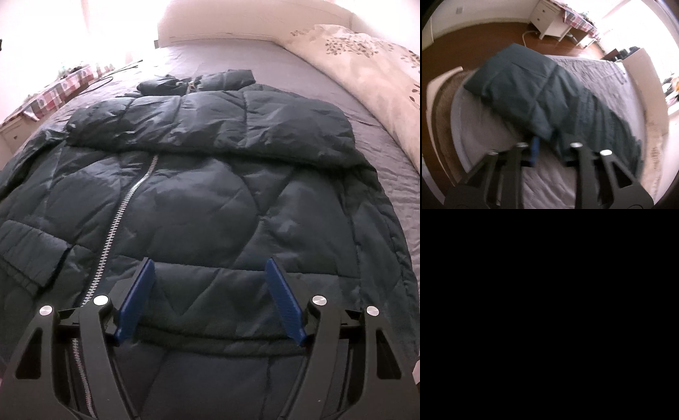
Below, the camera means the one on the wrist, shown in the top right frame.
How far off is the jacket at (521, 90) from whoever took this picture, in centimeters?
11 centimeters
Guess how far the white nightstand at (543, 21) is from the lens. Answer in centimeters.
85 centimeters
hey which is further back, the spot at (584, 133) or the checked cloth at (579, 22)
the checked cloth at (579, 22)
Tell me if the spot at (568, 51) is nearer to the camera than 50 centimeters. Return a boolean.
false
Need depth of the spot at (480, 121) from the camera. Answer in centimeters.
8 centimeters
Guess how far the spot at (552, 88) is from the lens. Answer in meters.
0.13 meters
